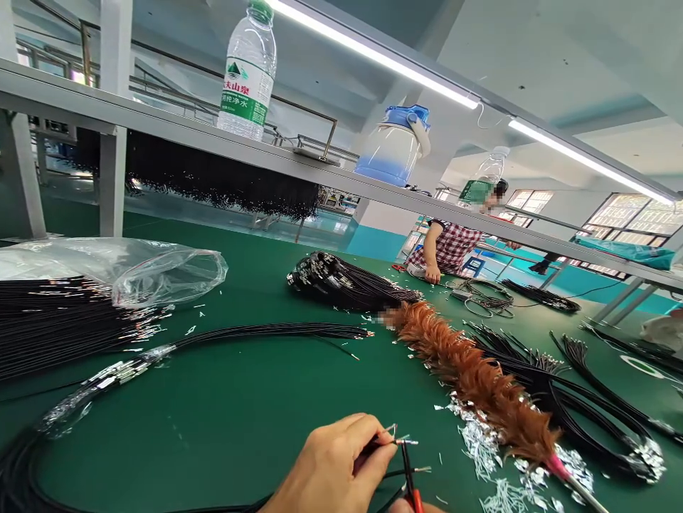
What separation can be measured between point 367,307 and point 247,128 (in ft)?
2.02

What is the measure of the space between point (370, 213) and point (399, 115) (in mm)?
1658

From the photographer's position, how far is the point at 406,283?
3.340ft

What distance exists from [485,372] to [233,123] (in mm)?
765

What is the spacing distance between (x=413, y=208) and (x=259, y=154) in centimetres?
28.2

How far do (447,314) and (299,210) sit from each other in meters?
1.62

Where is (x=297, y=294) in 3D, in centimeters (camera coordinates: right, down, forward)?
(-12.6, 15.0, 68.3)

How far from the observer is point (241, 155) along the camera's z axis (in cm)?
36.4

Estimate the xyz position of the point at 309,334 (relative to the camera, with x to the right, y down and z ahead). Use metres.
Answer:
(-0.069, 0.232, 0.519)

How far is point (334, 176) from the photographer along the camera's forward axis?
1.257ft

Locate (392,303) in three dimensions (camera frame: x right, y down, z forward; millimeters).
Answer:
(164, 201, 693)

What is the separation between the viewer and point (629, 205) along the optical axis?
250.10 inches

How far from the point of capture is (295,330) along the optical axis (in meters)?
0.50

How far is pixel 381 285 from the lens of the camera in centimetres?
83.1

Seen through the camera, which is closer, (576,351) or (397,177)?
(397,177)

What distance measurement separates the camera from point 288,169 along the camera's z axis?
375 mm

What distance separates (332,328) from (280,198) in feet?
5.21

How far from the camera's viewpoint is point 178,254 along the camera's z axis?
0.57 metres

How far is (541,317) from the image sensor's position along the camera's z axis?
1.07 metres
